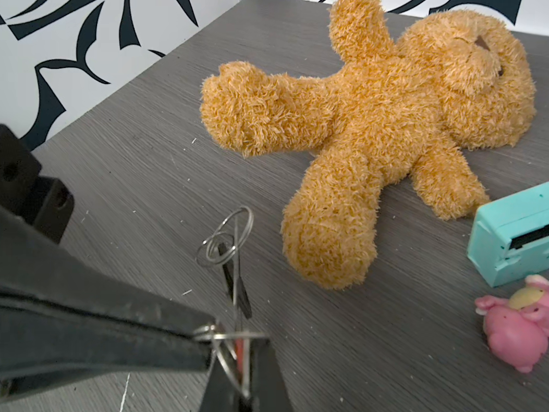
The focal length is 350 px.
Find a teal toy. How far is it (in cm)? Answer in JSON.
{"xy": [526, 227], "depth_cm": 23.1}
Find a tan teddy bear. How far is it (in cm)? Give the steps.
Location: (432, 92)
Opposite edges: (329, 30), (446, 219)
Size in pixels = √((446 − 329)² + (219 − 30)²) = 222 px
Real size ≈ 20.0 cm
Distance from the camera = focal length × real size / size in pixels = 350 × 20.0 / 222 = 31.5 cm
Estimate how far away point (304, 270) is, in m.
0.255
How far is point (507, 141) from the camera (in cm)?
34.3
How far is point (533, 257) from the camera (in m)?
0.249
